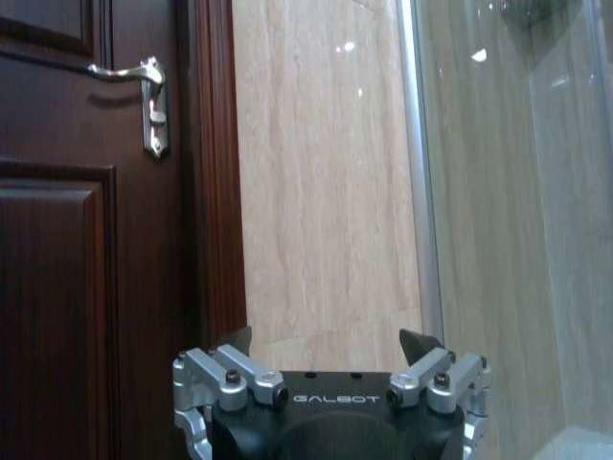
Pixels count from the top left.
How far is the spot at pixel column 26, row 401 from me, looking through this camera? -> 48.0 centimetres
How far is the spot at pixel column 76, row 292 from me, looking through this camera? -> 52.2 centimetres
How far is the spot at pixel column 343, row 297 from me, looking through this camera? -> 69.3 centimetres
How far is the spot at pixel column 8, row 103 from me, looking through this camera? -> 49.6 centimetres
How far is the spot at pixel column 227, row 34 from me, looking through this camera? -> 57.8 centimetres
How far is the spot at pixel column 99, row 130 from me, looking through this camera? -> 55.9 centimetres
